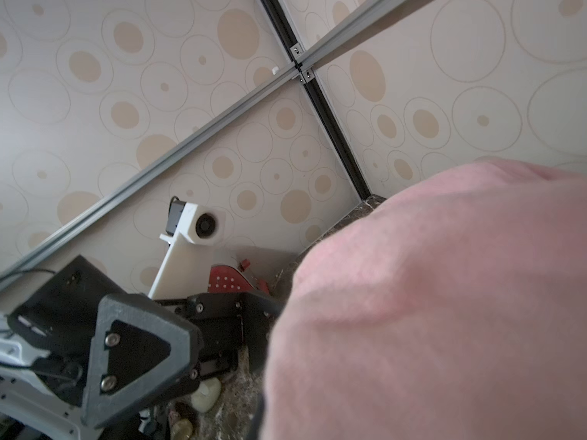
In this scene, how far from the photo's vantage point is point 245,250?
31.99 inches

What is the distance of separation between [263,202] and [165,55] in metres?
0.42

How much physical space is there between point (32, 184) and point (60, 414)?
45.7 cm

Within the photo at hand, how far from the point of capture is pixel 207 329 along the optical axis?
0.22 metres

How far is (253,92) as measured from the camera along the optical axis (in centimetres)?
65.8

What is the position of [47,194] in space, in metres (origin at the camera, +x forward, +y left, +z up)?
(0.602, 0.566, 0.055)

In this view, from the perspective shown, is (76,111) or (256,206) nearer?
(76,111)

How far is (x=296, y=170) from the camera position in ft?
2.60

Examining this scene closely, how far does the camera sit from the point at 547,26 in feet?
0.87

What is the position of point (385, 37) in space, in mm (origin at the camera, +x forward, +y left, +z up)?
(444, -161, 297)

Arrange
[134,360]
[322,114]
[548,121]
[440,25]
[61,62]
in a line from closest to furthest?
[134,360], [548,121], [440,25], [61,62], [322,114]

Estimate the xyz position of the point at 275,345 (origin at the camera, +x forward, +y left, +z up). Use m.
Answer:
(0.085, 0.006, -0.038)

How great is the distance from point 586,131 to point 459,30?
190 mm

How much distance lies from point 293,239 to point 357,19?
22.76 inches

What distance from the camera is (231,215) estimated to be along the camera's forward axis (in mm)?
767

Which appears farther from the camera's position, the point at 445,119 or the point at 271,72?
the point at 271,72

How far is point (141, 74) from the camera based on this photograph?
0.59m

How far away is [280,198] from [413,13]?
0.53m

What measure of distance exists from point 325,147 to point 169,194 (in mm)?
466

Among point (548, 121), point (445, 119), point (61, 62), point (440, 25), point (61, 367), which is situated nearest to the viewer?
point (61, 367)

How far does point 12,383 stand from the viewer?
1.222 ft

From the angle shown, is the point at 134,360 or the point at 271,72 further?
the point at 271,72

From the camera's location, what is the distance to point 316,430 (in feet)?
0.20
